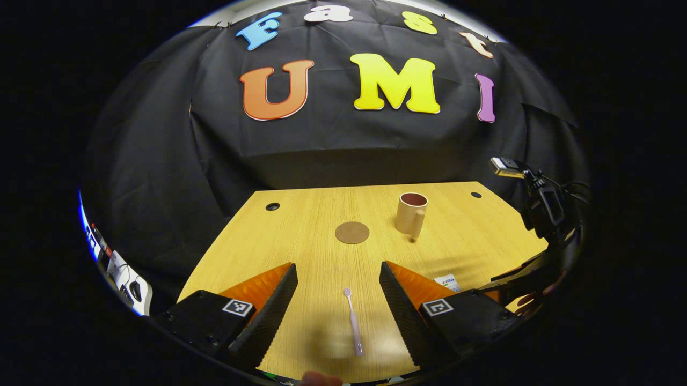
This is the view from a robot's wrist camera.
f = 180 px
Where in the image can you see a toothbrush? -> [353, 323]
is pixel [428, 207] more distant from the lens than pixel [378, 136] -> No.
